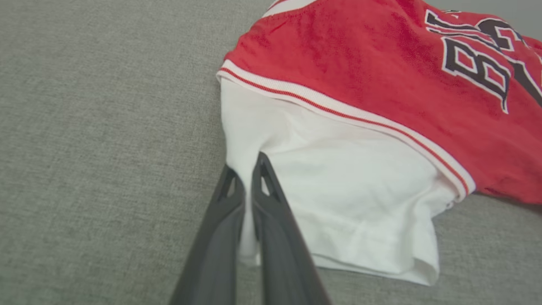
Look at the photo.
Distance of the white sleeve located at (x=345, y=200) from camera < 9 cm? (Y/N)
N
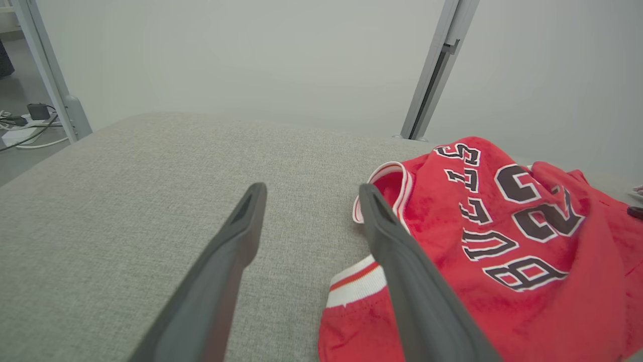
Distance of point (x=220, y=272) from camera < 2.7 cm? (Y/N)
N
